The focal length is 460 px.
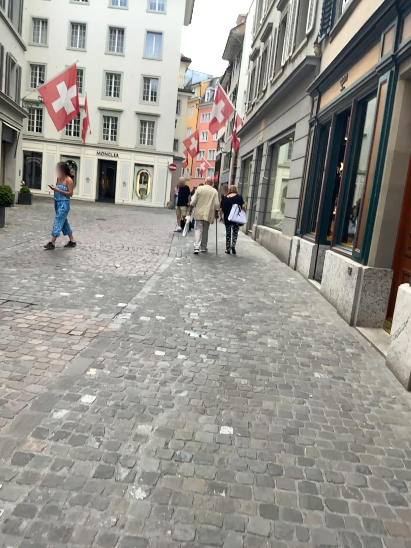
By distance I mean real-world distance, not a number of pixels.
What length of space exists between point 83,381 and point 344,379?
2011mm

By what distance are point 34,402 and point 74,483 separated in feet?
2.68

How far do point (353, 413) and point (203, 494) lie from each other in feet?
4.57

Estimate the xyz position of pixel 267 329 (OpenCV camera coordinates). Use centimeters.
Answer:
(66, 64, 478)

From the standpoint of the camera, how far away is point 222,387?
130 inches

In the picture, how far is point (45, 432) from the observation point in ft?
8.08

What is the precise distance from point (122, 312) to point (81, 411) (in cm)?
210

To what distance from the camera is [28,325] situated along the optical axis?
4.09m

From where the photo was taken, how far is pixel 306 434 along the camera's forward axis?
273 cm

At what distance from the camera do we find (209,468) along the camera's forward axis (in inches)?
91.0

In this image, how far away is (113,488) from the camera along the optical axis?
2.10 metres

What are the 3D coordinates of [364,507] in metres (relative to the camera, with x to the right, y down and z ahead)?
(0.74, 1.11, 2.13)

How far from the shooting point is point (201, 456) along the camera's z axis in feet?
7.92

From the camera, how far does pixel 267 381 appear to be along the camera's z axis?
11.4ft

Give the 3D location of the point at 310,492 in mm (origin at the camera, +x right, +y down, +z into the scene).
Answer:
(506, 1074, 2193)

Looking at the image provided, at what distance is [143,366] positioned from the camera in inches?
139

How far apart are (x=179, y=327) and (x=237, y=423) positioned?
73.4 inches
